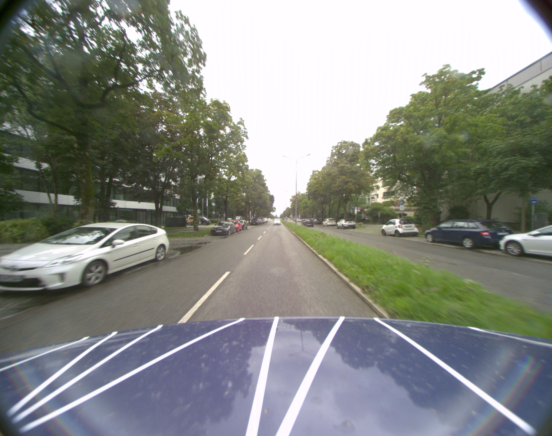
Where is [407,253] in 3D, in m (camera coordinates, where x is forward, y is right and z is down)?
(9.08, 6.10, 1.56)

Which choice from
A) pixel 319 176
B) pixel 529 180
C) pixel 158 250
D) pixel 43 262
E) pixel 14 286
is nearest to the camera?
pixel 14 286

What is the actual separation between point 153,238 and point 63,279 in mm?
3128

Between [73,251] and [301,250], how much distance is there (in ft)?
26.5

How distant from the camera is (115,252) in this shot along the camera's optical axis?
17.9 ft

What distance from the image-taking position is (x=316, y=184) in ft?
134

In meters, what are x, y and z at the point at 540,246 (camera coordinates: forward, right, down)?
(7.19, 9.77, 0.97)

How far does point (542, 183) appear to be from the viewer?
31.3 ft

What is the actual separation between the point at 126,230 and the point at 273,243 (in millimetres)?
8027

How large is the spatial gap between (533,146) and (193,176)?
2177 cm

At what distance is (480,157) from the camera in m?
15.4

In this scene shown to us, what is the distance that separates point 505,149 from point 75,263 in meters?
17.6

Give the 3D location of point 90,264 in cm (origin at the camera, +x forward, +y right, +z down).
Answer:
(469, -452, 108)

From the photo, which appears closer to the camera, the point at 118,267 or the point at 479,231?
the point at 118,267

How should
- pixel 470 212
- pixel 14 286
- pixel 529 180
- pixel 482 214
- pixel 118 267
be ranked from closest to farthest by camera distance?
pixel 14 286 < pixel 118 267 < pixel 529 180 < pixel 482 214 < pixel 470 212

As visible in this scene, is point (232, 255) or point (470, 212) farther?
point (470, 212)

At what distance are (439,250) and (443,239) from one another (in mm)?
1791

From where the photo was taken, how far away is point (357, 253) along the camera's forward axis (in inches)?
256

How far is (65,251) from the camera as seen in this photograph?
4.76 m

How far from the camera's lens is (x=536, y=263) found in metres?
7.37

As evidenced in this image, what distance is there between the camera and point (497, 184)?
33.4 feet

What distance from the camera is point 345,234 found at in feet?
65.2
